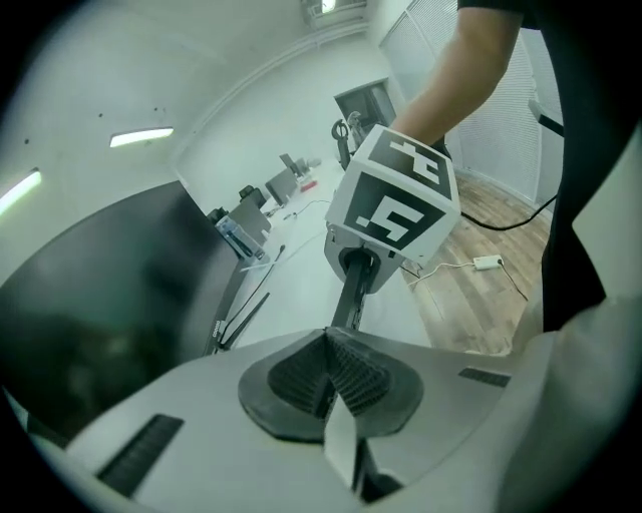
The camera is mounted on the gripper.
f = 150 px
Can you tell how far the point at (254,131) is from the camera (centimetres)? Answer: Maybe 239 centimeters.
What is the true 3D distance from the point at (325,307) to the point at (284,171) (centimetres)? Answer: ~166 centimeters
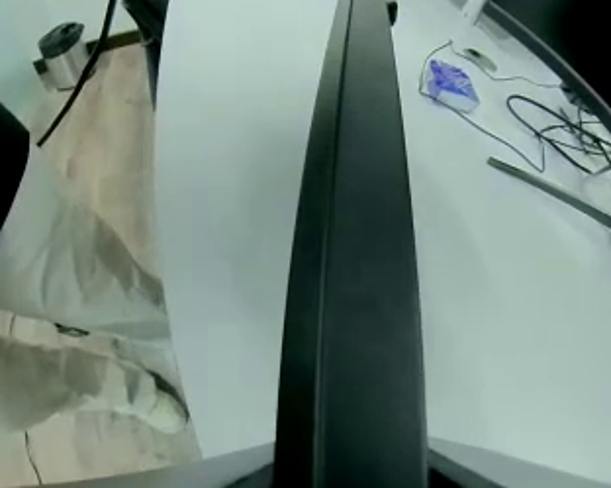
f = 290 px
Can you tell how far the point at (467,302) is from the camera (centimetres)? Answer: Maybe 20 centimeters.
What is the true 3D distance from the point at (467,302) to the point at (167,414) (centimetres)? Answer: ~97 centimeters
